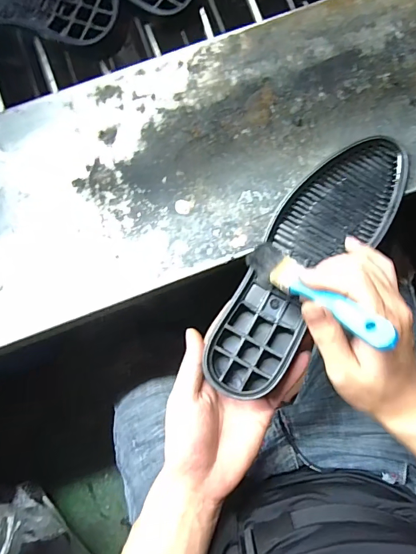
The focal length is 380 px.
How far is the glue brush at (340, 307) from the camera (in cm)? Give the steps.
Edges: (251, 253), (394, 349)
Physical span parallel to the image plane ≈ 13.8 cm
Span in pixels = √((394 - 251)² + (349 - 253)²) = 172 px
Distance = focal length · physical span / span in pixels = 380 · 13.8 / 172 = 30.5 cm
